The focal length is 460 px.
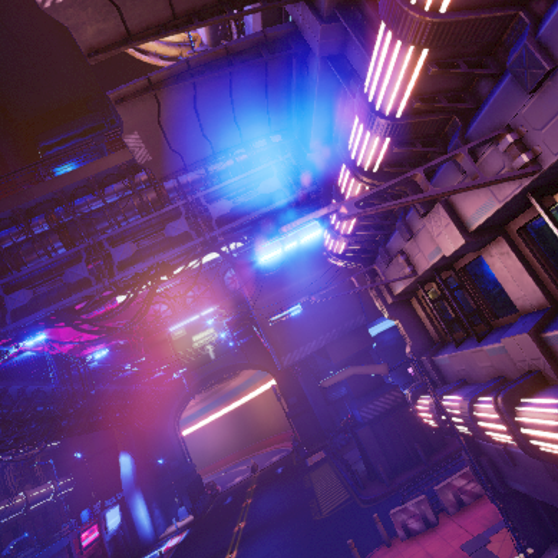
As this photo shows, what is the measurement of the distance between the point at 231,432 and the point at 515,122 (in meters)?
85.2

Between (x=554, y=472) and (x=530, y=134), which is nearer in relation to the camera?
(x=530, y=134)

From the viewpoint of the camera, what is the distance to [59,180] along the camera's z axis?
813 inches

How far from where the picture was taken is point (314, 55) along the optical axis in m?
9.12

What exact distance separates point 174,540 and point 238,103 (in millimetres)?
43053

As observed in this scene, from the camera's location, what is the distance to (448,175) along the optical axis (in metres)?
6.68

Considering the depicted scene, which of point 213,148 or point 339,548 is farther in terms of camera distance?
point 339,548

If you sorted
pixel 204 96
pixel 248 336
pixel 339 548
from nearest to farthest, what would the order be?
pixel 204 96, pixel 339 548, pixel 248 336

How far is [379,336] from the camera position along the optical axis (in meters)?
57.5

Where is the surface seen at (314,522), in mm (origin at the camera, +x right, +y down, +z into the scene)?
(1918, 12473, 26392)

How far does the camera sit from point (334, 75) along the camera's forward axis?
31.5ft

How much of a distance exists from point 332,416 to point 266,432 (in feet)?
92.9

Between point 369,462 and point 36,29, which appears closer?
point 369,462

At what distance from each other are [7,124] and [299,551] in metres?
77.7

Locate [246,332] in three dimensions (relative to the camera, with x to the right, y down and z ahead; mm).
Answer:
(-3101, 4683, 45074)

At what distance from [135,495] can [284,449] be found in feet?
74.4

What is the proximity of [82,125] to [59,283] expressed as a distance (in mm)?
62046

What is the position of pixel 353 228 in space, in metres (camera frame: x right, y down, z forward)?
(1.71, -1.20, 10.41)

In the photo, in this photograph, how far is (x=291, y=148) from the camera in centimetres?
1333

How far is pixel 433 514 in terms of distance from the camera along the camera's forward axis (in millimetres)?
17592

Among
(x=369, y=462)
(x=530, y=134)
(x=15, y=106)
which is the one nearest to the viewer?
(x=530, y=134)

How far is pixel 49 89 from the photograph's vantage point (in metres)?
75.9

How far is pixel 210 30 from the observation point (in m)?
13.3
